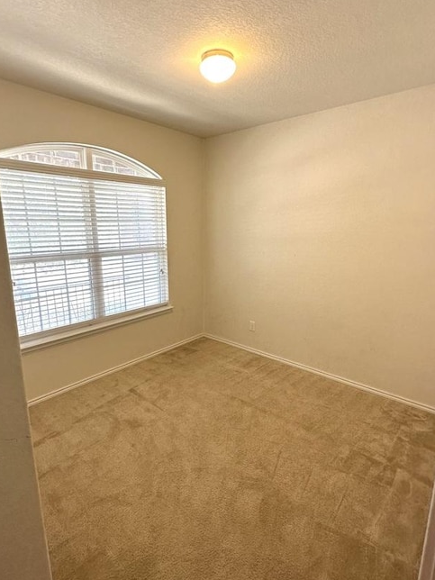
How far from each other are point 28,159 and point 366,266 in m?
3.07

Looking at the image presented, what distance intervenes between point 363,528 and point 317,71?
279 centimetres

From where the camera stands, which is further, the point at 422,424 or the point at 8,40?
the point at 422,424

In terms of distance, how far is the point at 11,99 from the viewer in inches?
83.7

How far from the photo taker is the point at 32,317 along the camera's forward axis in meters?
2.50

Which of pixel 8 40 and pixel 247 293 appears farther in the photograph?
pixel 247 293

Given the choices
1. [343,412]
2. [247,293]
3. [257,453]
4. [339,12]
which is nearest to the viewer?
[339,12]

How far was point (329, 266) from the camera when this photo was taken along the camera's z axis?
2887 millimetres

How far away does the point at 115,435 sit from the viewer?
7.15 feet

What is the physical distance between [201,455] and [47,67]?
113 inches

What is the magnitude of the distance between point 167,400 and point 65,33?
8.79ft

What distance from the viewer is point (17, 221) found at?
2298mm

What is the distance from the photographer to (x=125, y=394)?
2699 millimetres

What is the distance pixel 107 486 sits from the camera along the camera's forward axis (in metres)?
1.75

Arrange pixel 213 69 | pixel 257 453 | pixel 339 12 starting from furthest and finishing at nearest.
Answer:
1. pixel 257 453
2. pixel 213 69
3. pixel 339 12

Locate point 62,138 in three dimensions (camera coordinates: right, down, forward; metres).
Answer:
(-1.34, -1.32, 2.43)

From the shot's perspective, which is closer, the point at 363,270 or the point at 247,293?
the point at 363,270

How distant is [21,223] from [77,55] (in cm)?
131

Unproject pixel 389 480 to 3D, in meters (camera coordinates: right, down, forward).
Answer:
(1.05, 1.16, 1.84)

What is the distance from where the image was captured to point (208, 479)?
1.82 m

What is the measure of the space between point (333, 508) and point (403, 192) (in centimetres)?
233

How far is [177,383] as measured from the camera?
2903mm

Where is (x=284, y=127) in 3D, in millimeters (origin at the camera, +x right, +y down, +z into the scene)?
(685, -1687, 2942)
